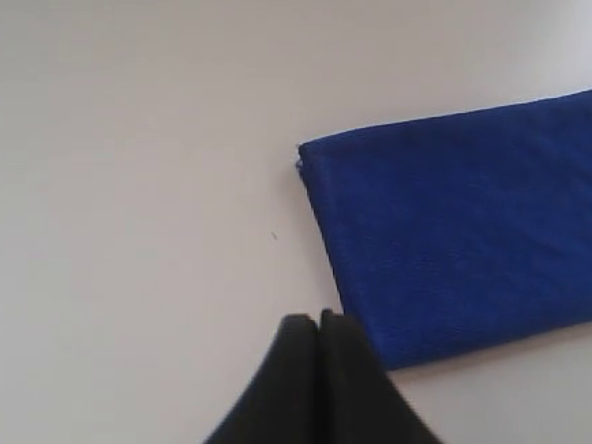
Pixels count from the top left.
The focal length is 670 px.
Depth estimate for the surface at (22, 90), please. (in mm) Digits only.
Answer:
509
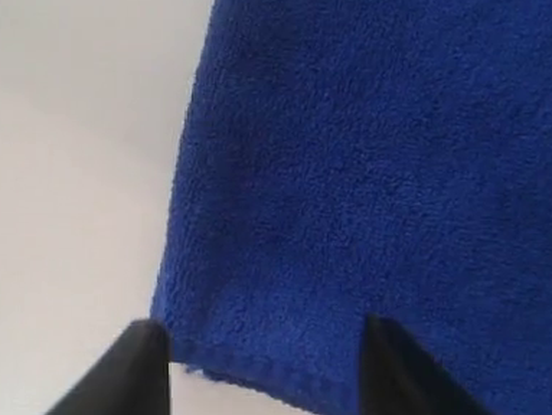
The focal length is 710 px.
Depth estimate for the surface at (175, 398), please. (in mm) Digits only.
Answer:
200
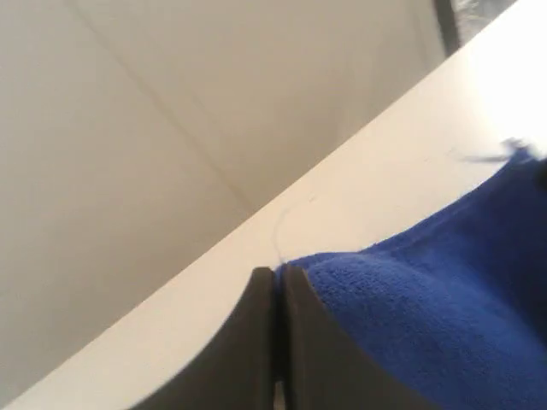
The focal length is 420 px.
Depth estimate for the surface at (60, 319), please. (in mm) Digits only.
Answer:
531
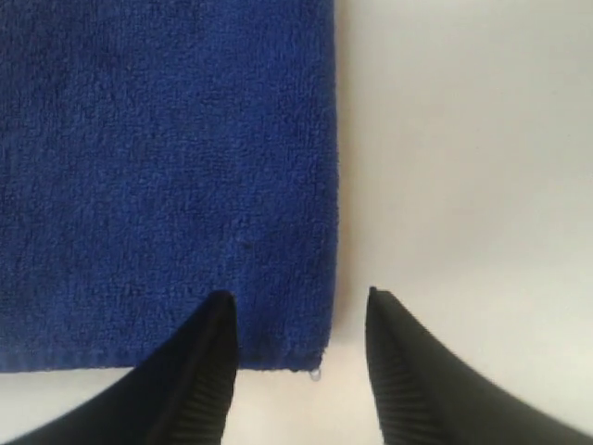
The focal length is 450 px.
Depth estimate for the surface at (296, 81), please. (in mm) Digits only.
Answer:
129
